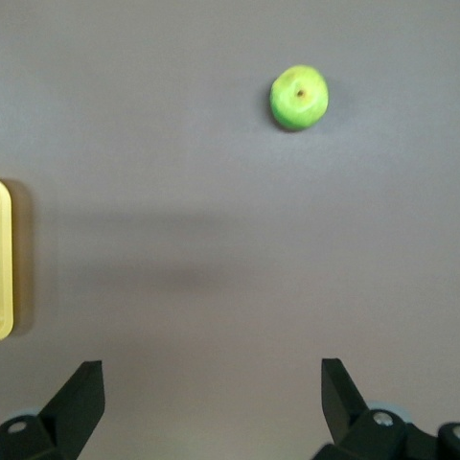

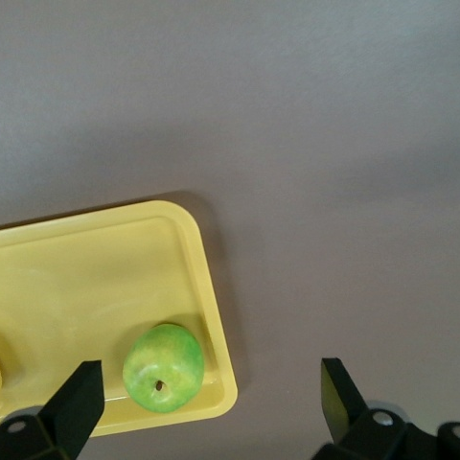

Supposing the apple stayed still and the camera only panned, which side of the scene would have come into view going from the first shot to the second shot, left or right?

right

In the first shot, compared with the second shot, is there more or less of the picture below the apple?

more

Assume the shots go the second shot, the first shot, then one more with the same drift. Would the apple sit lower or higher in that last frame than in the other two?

higher

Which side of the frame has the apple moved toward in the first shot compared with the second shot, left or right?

right

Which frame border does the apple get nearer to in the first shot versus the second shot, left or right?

right

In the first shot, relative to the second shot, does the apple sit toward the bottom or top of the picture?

top

